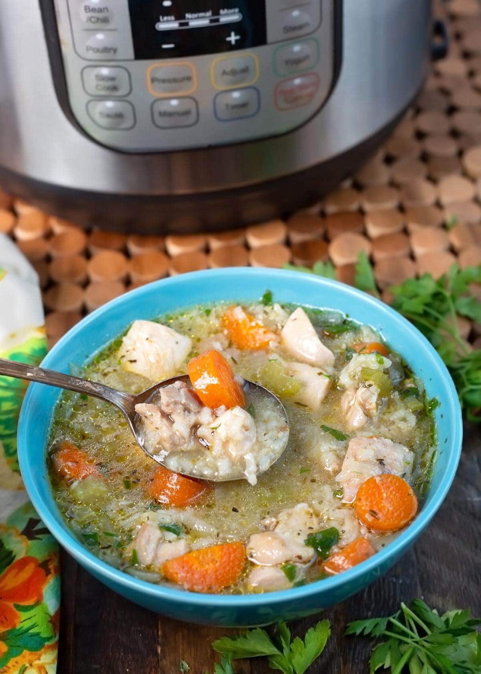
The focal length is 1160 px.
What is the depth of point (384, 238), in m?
0.582
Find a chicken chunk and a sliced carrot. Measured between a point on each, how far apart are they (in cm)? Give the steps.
Chicken chunk: pixel (372, 463), depth ≈ 42.7 cm
Sliced carrot: pixel (207, 567), depth ≈ 40.2 cm
Difference in the image plane ≈ 6.8 cm
Depth difference = 42.7 - 40.2 = 2.5 cm
Total distance = √(difference in the image plane² + depth difference²) = √(6.8² + 2.5²) = 7.2 cm
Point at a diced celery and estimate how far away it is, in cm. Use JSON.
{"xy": [278, 379], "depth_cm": 46.7}
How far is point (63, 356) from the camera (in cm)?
46.5
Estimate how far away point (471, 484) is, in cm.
48.2
